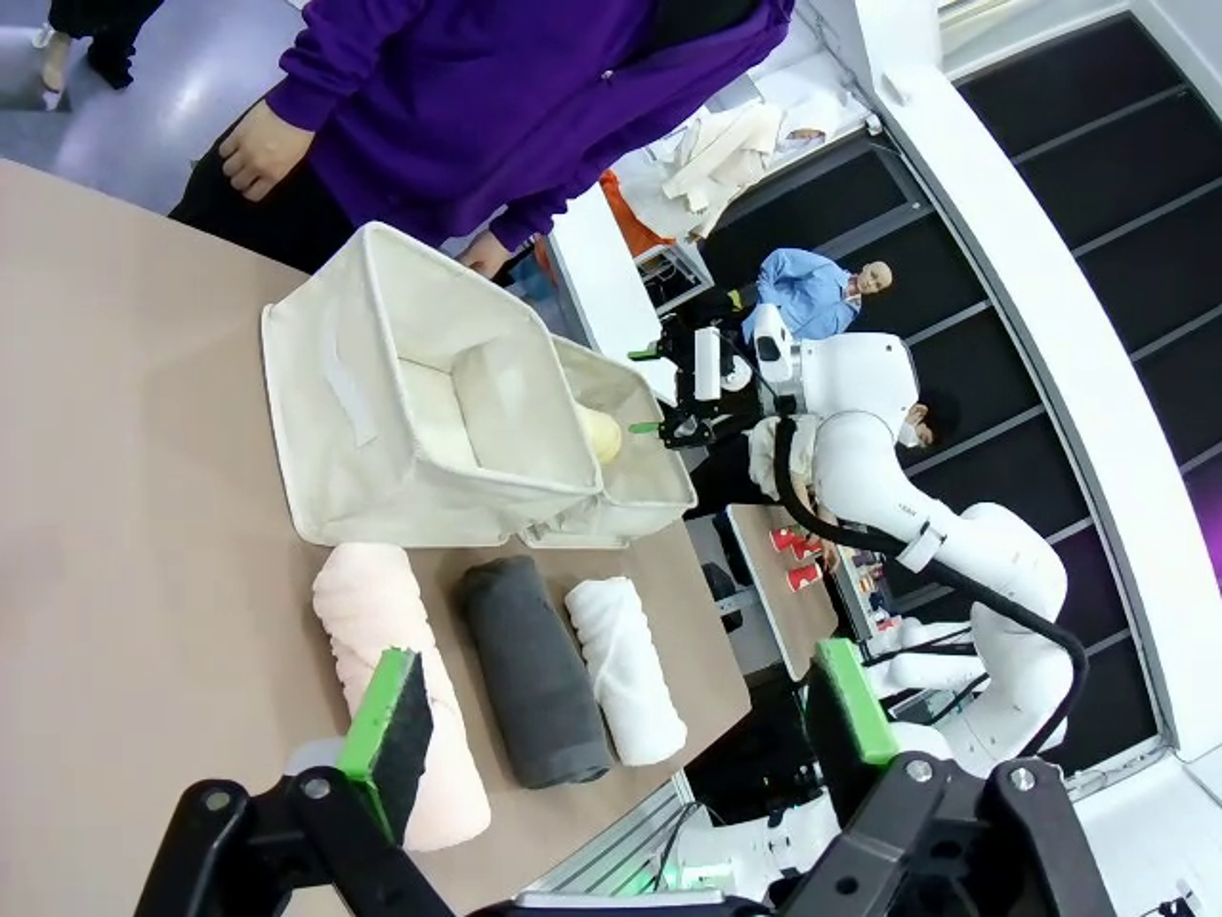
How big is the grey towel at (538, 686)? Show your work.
Physical span ≈ 19.9 cm
Endpoints: (496, 562), (570, 781)
Span in the image = √((570 − 496)² + (781 − 562)²) = 231 px
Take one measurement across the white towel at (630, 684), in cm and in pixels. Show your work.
Physical span ≈ 20.6 cm
Endpoints: (594, 582), (658, 760)
Span in the image = √((658 − 594)² + (760 − 582)²) = 189 px
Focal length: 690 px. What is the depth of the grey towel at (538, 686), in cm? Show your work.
Distance from the camera = focal length × physical span / span in the image = 690 × 19.9 / 231 = 59.4 cm
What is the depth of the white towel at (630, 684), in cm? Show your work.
Distance from the camera = focal length × physical span / span in the image = 690 × 20.6 / 189 = 75.2 cm
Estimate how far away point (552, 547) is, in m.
0.807
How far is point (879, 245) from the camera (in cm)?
412.1
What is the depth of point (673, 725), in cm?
71.2
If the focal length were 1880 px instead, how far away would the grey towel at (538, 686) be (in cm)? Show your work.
Distance from the camera = focal length × physical span / span in the image = 1880 × 19.9 / 231 = 162.0 cm
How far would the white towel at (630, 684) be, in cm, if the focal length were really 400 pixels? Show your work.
Distance from the camera = focal length × physical span / span in the image = 400 × 20.6 / 189 = 43.6 cm
